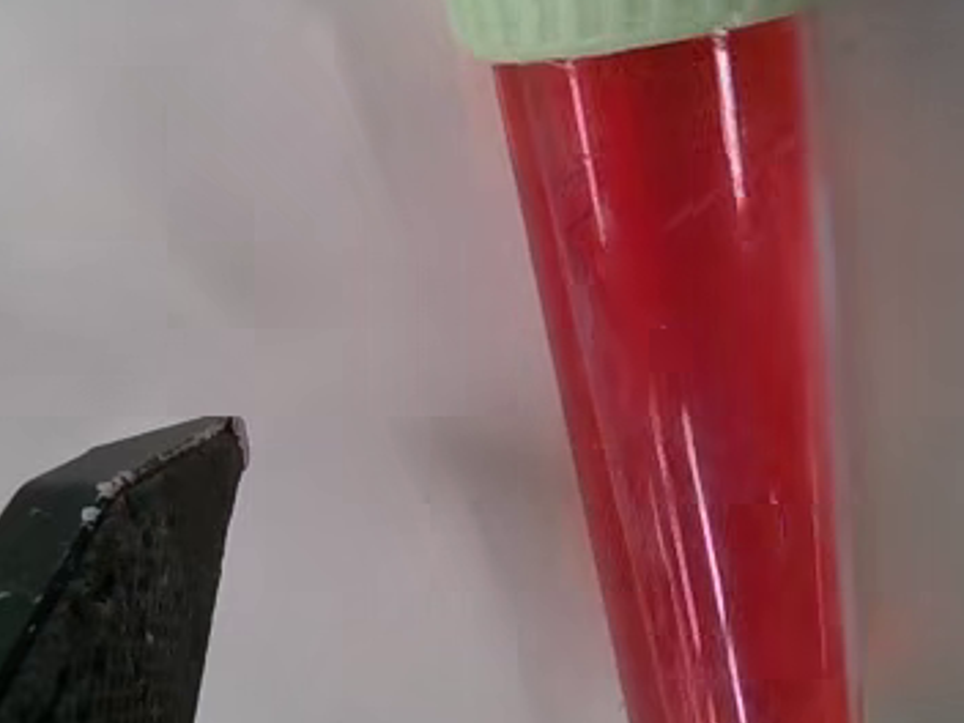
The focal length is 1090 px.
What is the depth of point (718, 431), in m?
0.102
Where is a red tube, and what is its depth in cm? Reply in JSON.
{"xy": [661, 160], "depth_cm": 9.3}
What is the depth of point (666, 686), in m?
0.116
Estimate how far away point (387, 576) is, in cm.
12.6
